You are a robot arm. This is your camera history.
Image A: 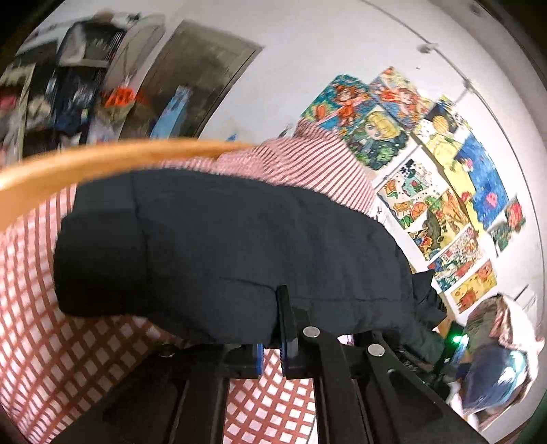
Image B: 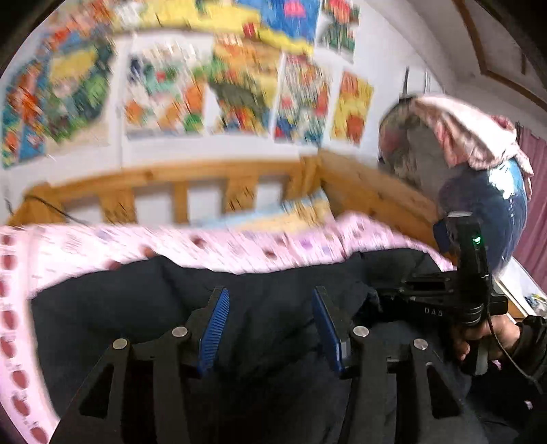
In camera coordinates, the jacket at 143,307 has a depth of 4.9 inches.
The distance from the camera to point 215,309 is 3.7 inches.
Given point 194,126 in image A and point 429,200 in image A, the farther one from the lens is point 194,126 in image A.
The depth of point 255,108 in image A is 39.7 inches.
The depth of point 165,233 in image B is 8.7 inches.
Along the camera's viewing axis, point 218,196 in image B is 28.9 inches out.
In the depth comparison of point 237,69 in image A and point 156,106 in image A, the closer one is point 237,69 in image A.
